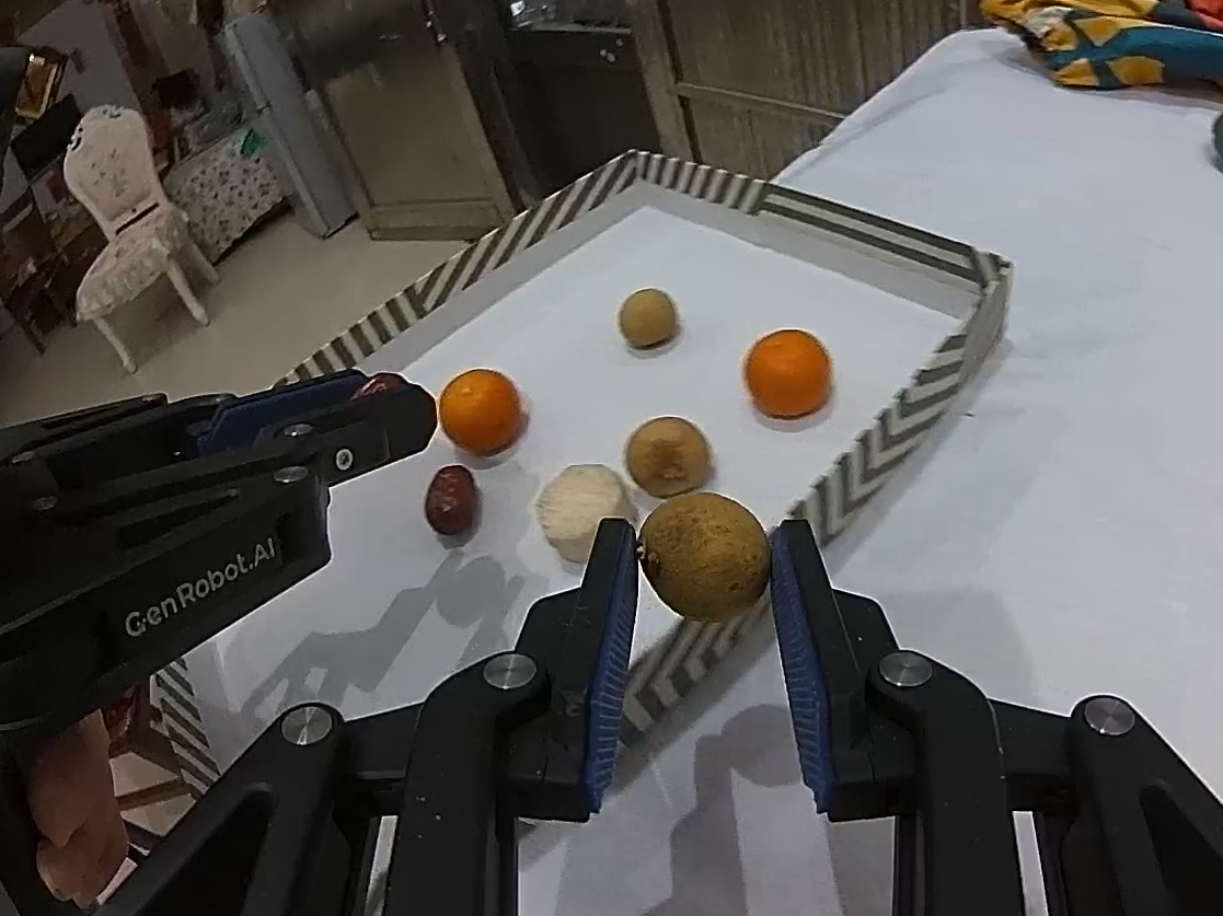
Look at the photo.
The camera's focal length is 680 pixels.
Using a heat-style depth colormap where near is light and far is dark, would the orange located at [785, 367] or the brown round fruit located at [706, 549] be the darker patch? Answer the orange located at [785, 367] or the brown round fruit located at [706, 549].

the orange

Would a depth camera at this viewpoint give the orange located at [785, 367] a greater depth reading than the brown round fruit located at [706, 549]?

yes

